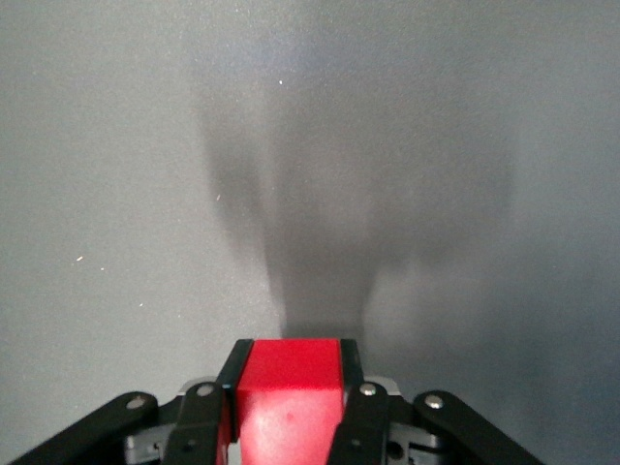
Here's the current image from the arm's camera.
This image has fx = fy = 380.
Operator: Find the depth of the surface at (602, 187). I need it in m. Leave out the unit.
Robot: 0.177
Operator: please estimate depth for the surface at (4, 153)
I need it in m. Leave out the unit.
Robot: 0.183
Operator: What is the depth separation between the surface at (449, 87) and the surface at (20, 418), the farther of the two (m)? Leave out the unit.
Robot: 0.050
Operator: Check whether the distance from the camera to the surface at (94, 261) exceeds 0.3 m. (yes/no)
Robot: no
